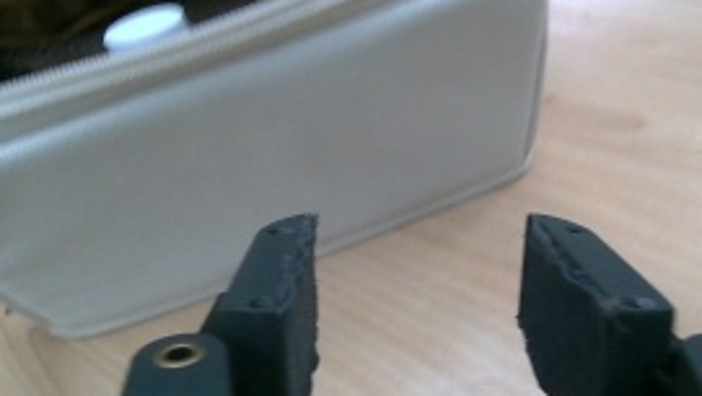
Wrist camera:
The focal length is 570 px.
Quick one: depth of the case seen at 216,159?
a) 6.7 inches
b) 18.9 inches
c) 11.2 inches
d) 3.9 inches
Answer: a)
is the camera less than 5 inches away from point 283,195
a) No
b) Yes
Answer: a)
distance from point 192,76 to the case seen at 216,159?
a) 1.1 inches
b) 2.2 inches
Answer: a)
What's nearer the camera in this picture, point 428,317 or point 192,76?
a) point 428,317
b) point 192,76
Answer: b)
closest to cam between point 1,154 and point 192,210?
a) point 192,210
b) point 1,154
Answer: b)
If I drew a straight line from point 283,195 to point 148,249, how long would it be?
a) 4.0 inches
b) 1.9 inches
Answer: b)
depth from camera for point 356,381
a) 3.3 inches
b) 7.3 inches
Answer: b)
